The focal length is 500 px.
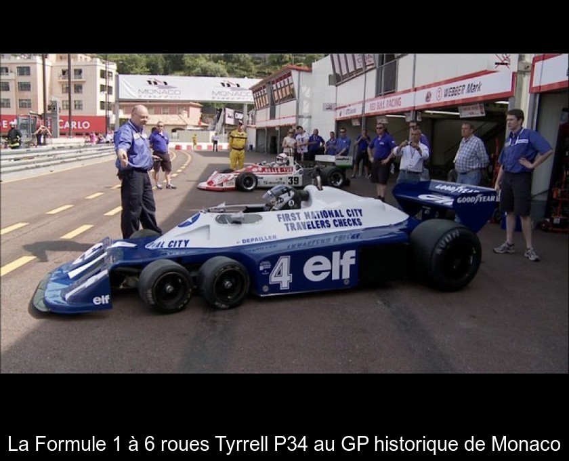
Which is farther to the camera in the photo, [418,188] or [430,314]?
[418,188]

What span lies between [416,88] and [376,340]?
11325 mm

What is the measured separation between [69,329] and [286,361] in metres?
1.68

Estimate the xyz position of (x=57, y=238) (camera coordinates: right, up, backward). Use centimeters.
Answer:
(-308, -11, -675)

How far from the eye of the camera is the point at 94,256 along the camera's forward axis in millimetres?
4539

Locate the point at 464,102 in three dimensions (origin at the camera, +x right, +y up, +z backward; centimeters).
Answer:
(391, 279, -1084)

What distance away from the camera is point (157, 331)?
379 centimetres

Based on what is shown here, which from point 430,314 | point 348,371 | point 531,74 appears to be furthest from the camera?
point 531,74

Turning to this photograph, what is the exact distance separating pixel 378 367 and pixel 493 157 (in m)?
9.33

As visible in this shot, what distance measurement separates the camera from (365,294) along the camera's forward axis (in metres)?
4.76

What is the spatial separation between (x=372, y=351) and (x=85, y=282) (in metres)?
2.34

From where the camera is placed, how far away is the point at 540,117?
780cm

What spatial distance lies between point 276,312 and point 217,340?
74cm

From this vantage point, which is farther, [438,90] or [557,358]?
[438,90]

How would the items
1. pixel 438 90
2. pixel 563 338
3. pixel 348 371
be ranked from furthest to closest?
pixel 438 90, pixel 348 371, pixel 563 338

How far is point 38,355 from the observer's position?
3.26 m

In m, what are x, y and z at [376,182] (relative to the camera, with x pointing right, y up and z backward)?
(1.84, 0.96, -9.90)

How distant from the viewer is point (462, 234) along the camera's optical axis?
4.62m

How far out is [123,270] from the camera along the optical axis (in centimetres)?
426

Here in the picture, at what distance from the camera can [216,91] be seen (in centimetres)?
2969

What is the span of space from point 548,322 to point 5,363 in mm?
2927

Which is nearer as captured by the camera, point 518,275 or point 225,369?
point 225,369

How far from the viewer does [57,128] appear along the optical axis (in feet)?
28.0
